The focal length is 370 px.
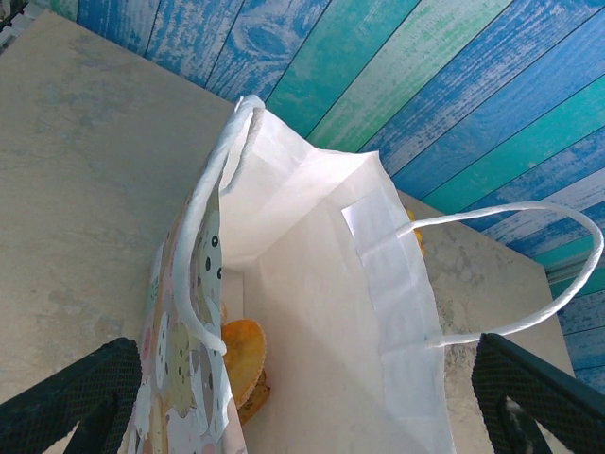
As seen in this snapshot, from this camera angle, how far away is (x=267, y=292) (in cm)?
39.1

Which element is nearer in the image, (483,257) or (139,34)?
(139,34)

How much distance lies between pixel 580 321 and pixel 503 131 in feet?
1.805

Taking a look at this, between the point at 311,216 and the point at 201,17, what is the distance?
0.360m

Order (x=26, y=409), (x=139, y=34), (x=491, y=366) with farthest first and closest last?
(x=139, y=34) > (x=491, y=366) > (x=26, y=409)

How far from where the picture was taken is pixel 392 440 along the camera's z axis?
223 mm

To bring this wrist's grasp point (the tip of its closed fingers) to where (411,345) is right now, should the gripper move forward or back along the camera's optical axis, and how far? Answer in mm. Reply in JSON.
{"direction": "forward", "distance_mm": 136}

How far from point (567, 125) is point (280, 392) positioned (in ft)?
1.990

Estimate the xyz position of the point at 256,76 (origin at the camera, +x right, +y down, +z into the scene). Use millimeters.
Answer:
(-74, -233, 568)

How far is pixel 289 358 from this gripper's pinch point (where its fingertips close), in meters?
0.261

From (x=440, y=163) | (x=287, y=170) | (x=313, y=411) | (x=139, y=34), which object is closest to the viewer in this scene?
(x=287, y=170)

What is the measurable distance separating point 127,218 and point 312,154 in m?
0.282

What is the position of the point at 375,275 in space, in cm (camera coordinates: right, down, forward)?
(5.2, 3.5, 26.9)

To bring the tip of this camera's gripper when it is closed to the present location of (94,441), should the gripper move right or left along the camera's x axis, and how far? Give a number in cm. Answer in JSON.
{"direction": "left", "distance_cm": 4.7}

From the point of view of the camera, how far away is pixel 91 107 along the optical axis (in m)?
0.457

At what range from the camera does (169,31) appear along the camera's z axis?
1.703 feet

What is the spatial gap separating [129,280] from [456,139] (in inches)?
21.85

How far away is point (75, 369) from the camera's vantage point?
0.074 m

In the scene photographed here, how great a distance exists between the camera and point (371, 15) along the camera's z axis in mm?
483

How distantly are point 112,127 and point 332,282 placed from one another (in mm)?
351

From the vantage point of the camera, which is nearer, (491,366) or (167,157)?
(491,366)

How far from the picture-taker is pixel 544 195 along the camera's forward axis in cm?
73.1

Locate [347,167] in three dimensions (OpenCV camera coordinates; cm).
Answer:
(3.0, -4.2, 25.9)

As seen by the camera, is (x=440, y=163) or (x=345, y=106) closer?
(x=345, y=106)

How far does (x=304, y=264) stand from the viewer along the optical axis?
33.9 cm

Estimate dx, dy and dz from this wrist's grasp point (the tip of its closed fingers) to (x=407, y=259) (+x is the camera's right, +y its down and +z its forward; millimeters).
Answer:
(68, -12, 150)

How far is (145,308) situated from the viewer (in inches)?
15.22
